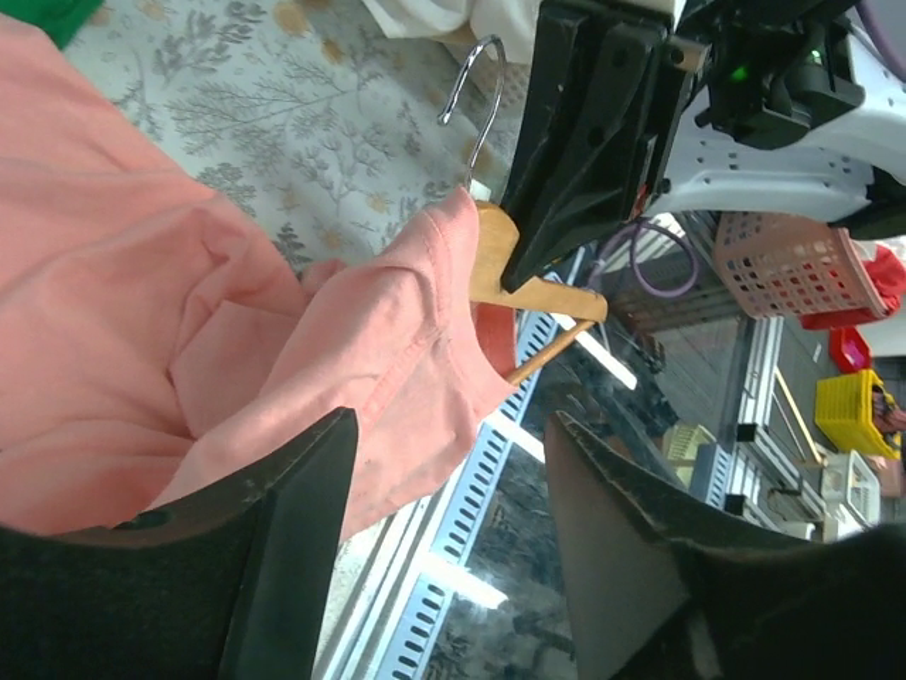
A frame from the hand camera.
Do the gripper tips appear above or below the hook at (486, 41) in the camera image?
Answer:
below
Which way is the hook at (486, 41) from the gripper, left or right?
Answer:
right
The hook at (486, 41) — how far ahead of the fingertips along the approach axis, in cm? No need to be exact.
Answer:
37 cm
